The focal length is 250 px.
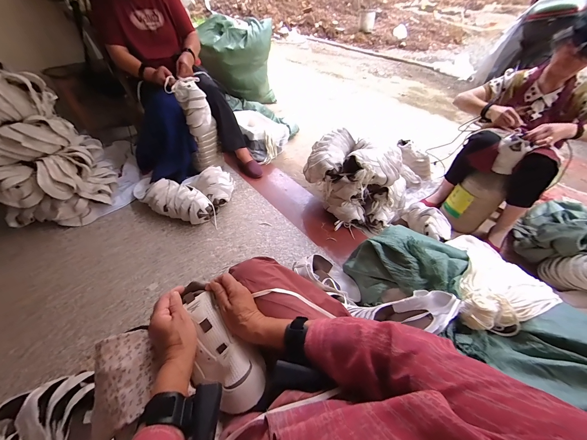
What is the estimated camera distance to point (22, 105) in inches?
37.29

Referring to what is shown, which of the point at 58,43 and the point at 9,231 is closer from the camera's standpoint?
the point at 9,231

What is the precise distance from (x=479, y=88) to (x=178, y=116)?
4.985ft

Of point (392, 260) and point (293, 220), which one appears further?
point (293, 220)

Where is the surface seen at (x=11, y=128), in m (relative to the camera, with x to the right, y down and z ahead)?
(-1.057, -0.342, 0.927)

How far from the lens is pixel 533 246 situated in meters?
1.126

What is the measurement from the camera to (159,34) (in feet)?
3.915

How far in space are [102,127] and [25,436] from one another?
152.7cm

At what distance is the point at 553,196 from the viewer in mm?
1876

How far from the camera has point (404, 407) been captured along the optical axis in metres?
0.231

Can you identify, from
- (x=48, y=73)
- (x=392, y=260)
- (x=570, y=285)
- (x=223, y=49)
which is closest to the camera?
(x=392, y=260)

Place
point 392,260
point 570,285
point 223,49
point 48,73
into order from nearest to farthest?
point 392,260, point 570,285, point 48,73, point 223,49

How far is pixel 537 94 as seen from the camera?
46.57 inches

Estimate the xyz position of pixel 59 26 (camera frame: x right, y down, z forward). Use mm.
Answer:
(-1246, -1035, 1316)

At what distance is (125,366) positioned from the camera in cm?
38.5

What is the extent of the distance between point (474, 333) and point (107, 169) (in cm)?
162.3

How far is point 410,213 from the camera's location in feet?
3.942

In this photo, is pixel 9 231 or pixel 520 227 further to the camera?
pixel 520 227

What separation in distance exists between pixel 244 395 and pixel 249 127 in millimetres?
1471

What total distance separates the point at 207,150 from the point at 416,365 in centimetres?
132.2

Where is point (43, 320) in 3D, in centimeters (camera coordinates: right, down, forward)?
(-84.8, 33.9, 83.7)

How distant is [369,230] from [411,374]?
37.13 inches

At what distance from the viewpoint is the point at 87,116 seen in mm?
1448
